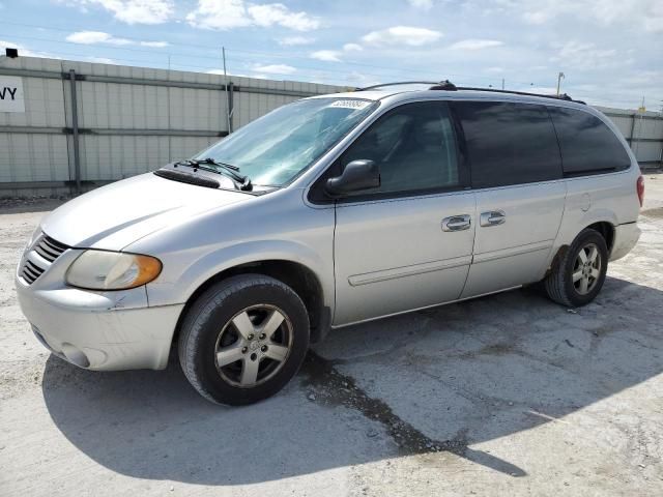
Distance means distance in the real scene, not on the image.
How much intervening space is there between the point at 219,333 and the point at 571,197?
3110mm

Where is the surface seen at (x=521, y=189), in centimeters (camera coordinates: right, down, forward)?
(141, -43, 423)

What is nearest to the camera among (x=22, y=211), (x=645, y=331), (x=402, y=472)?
(x=402, y=472)

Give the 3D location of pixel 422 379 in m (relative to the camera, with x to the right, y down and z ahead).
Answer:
(0.57, 0.83, 3.61)

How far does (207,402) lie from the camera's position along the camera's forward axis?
3252mm

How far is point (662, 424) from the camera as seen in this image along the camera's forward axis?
10.3ft

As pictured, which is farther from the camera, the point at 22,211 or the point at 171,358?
the point at 22,211

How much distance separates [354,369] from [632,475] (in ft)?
5.45

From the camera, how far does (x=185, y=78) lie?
11.9 m

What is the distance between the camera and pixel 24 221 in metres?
8.41

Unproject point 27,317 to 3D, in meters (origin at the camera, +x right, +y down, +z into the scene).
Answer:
(-1.66, 0.38, 3.11)

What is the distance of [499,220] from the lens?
4.05 meters

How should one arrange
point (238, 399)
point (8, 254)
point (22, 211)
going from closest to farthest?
point (238, 399) < point (8, 254) < point (22, 211)

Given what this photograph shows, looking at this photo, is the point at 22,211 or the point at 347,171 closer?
the point at 347,171

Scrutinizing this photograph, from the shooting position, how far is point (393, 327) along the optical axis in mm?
4445

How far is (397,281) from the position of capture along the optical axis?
3666 millimetres

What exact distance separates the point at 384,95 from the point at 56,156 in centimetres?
889

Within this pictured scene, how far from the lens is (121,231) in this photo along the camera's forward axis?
9.51 ft

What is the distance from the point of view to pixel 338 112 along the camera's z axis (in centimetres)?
381

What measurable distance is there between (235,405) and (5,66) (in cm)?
938

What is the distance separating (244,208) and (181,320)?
26.9 inches

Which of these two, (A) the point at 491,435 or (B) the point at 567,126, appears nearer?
(A) the point at 491,435

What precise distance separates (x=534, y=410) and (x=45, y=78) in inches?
405
